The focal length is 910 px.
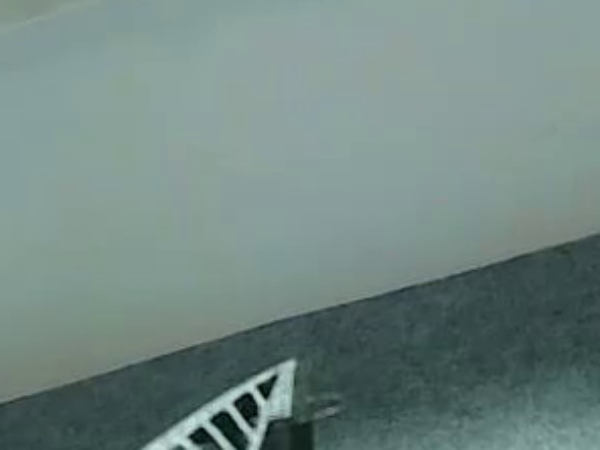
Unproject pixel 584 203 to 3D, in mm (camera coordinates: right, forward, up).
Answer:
(155, 489, 12)

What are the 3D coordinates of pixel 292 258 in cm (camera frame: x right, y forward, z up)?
(-0.4, 49.5, -1.8)

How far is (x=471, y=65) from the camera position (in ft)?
1.378

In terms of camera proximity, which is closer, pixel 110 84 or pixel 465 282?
pixel 110 84

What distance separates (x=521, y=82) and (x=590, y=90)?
0.122ft

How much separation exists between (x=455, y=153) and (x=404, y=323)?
4.10 inches

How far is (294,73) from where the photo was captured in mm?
413

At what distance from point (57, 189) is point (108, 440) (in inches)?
5.81

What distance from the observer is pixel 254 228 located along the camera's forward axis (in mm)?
477

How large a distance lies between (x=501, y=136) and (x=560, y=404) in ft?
0.445

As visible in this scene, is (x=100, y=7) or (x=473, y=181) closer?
(x=100, y=7)

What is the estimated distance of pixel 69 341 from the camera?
0.521 metres

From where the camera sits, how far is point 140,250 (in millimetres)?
480

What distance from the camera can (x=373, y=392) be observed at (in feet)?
1.570

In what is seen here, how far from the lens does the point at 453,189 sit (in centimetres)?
47.2

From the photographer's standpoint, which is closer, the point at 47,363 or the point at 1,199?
the point at 1,199

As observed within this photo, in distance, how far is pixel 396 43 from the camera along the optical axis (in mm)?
407
